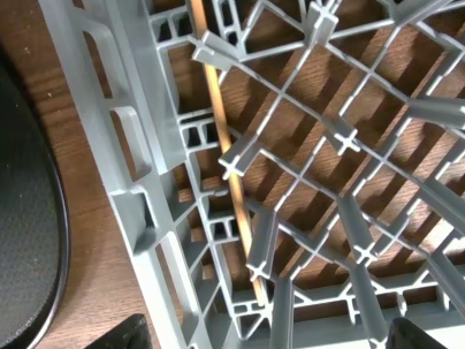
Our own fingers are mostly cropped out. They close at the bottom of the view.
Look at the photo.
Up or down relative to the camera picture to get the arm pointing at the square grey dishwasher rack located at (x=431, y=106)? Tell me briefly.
Move up in the image.
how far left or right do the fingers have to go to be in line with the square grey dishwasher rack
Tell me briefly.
My estimate is 8.5 cm right.
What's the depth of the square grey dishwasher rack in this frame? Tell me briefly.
19.0 cm from the camera.
